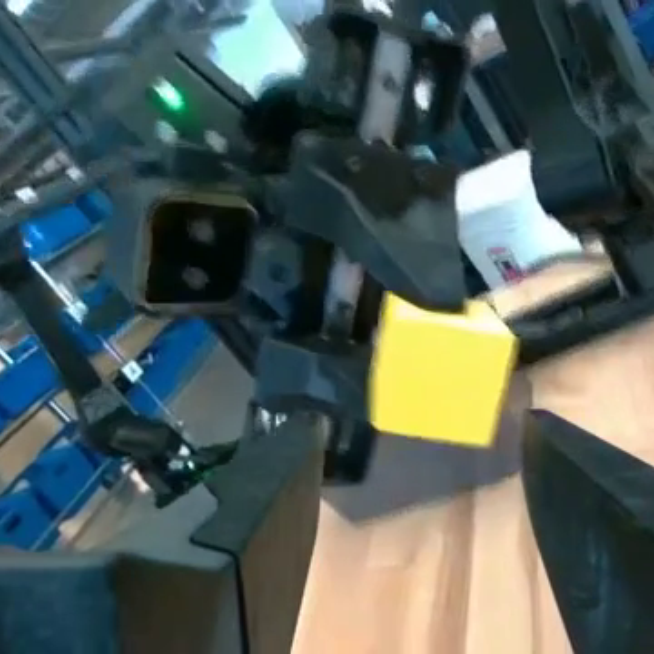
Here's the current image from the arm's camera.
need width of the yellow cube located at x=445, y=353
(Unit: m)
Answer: 0.033
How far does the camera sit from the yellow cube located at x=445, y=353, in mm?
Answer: 140
